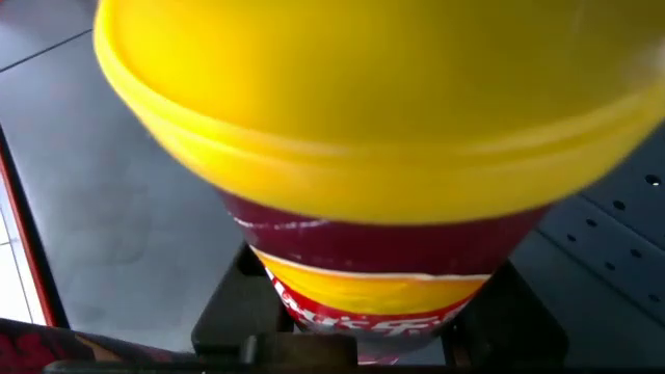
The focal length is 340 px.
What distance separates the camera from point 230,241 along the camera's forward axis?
24.9cm

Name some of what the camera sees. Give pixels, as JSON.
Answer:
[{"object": "held can", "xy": [384, 156]}]

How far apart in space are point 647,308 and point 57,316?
36.5 centimetres

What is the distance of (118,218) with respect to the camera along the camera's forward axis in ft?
0.887

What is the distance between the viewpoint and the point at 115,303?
0.233 meters

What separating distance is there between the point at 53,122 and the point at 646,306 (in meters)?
0.492

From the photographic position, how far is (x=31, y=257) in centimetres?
26.3

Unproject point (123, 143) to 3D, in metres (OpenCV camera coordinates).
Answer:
(-0.190, -0.043, 0.313)

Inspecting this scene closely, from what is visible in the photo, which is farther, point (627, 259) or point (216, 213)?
point (216, 213)

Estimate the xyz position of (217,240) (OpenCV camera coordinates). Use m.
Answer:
(-0.083, 0.036, 0.251)

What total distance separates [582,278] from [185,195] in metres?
0.281

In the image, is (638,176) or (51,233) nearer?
(638,176)

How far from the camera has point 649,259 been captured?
0.178 metres

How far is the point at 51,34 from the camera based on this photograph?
432 mm

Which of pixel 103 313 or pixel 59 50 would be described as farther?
pixel 59 50

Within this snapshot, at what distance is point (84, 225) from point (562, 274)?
0.342 metres

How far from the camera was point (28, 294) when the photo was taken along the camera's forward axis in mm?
248

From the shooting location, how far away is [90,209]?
27.8 cm
